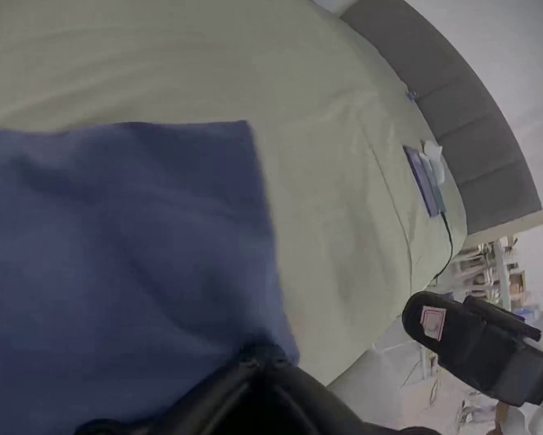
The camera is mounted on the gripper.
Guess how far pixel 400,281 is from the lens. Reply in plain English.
The distance between the camera and pixel 400,281 comes out to 253 millimeters.

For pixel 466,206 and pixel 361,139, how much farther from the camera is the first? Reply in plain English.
In this image, pixel 466,206 is behind pixel 361,139 by roughly 270 millimeters.

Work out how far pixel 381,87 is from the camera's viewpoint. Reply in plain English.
The distance from the camera to pixel 381,87 is 504 millimeters.

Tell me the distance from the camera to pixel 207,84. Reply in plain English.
Seen from the camera, pixel 207,84 lies at a depth of 165 millimeters.

